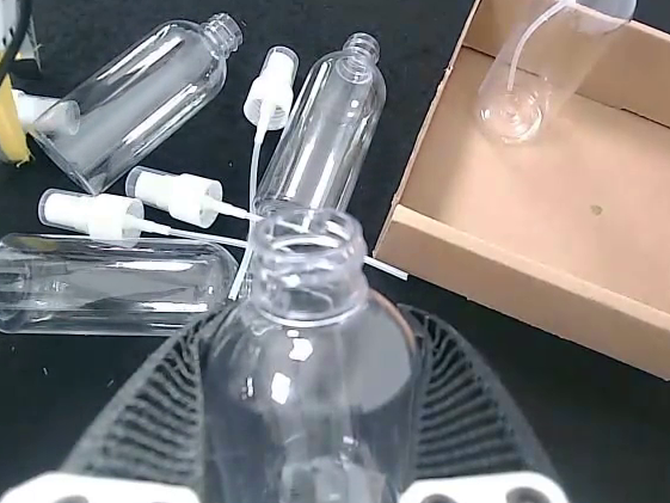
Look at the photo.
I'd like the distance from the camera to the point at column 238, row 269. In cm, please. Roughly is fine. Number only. 25
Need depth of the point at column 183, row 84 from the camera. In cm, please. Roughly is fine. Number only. 27
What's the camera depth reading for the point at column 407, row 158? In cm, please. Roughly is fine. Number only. 28
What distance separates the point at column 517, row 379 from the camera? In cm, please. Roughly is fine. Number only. 25
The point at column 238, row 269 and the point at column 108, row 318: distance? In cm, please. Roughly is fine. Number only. 6
